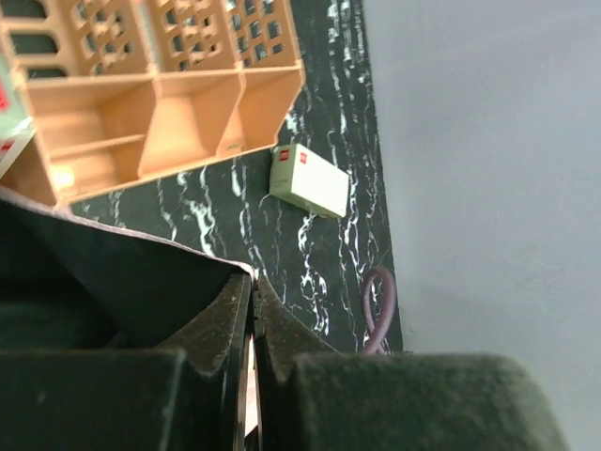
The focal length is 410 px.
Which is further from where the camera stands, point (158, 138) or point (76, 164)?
point (158, 138)

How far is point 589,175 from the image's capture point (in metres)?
0.563

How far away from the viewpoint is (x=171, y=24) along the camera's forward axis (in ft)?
1.109

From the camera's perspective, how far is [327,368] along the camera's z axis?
0.109ft

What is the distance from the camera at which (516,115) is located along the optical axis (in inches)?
23.41

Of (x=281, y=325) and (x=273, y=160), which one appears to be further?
(x=273, y=160)

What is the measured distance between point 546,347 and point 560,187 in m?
0.235

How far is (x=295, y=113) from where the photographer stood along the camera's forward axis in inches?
19.94

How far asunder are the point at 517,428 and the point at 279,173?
42.8 centimetres

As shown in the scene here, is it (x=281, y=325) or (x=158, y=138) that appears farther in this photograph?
(x=158, y=138)

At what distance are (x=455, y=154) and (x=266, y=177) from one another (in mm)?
339

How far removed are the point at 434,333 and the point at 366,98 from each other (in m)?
0.412

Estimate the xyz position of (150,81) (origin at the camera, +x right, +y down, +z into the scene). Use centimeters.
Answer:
(-9.3, -8.9, 24.2)

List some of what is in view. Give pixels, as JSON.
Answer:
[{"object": "black fabric", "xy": [71, 283]}]

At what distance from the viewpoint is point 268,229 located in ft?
1.495

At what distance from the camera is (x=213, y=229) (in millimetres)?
391

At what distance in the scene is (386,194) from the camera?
72.3cm

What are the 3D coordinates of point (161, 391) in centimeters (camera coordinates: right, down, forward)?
(-1.1, 1.3, 3.1)
